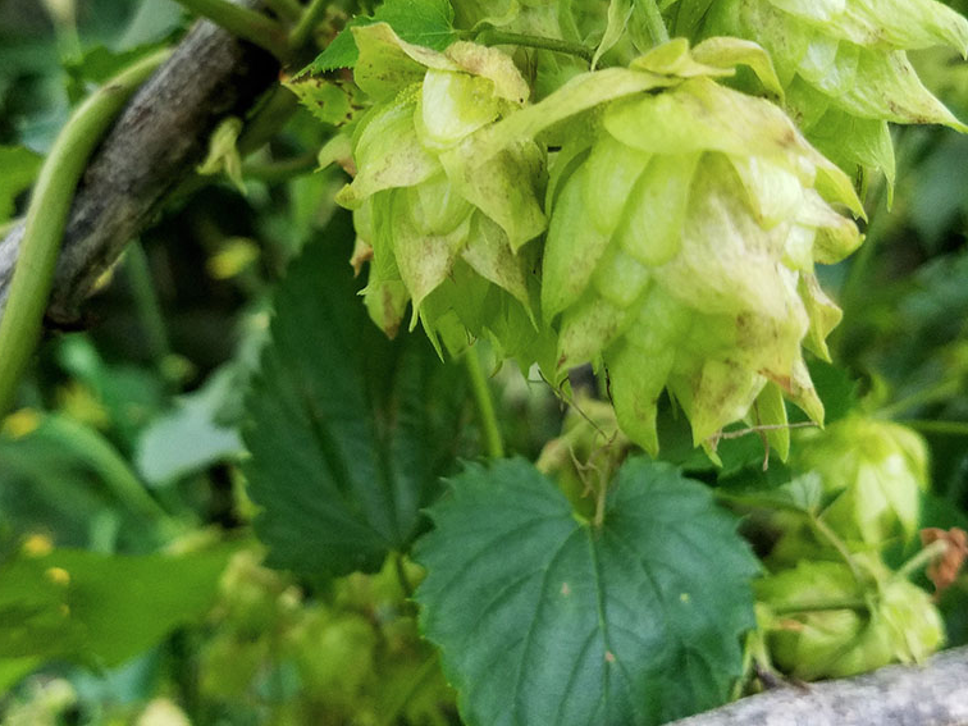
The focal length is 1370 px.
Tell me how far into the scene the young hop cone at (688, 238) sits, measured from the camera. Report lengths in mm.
approximately 121 mm
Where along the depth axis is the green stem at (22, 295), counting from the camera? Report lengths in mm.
approximately 171 mm
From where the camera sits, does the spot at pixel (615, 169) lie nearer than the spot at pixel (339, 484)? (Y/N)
Y
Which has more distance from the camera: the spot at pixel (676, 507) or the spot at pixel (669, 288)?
the spot at pixel (676, 507)
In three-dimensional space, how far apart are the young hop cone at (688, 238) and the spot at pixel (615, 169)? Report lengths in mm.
approximately 9 mm
